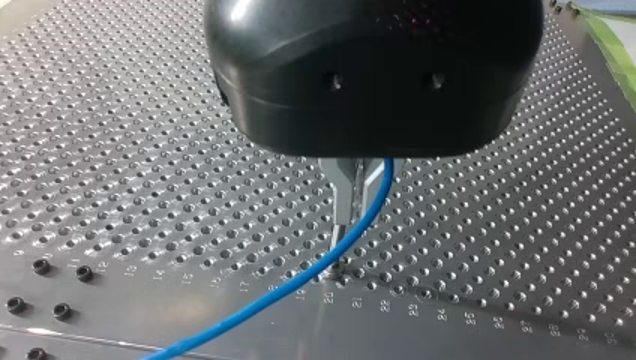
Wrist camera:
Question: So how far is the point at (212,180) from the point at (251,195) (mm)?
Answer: 38

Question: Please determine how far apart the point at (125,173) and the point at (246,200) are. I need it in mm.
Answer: 107

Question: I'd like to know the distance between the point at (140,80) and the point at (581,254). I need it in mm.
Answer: 455

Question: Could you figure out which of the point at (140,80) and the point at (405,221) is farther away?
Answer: point at (140,80)

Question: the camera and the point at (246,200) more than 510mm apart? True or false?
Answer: False

